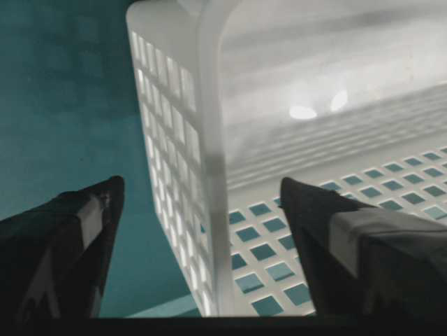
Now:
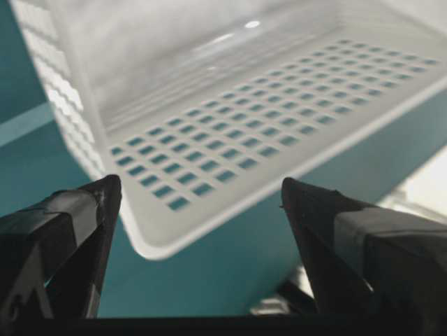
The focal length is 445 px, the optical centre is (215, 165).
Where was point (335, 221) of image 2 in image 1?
on the gripper
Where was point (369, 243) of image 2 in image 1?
on the gripper
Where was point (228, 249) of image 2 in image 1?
out of view
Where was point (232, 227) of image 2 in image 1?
out of view
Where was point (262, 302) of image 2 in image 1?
out of view
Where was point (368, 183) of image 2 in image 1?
out of view
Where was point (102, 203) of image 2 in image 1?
on the gripper
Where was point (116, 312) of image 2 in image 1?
out of view
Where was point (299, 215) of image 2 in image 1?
on the gripper
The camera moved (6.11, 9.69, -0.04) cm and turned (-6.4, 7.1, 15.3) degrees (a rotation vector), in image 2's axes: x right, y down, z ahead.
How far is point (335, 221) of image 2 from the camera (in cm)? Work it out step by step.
In image 1: it moves with the camera, so can't triangulate
Depth by eye ≈ 11.4 cm
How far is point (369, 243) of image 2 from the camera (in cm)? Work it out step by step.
In image 1: it moves with the camera, so can't triangulate
Depth by eye ≈ 9.6 cm
